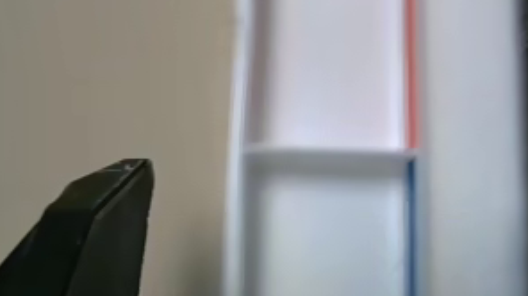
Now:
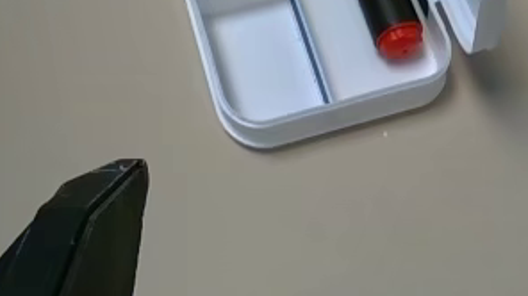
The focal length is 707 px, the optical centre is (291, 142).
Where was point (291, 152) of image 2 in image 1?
out of view
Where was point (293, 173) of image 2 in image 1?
out of view
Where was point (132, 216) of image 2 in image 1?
on the gripper
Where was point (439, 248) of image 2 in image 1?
out of view
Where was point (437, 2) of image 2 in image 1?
out of view
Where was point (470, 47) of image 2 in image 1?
out of view
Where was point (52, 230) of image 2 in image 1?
on the gripper
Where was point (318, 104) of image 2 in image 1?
out of view
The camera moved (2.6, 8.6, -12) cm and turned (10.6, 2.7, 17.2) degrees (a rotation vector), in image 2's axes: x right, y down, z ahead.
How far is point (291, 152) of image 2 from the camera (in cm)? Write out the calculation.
Same point in image 1: out of view, so can't triangulate
Depth ≈ 25.0 cm
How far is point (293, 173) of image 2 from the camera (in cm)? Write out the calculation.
Same point in image 1: out of view, so can't triangulate
Depth ≈ 24.7 cm
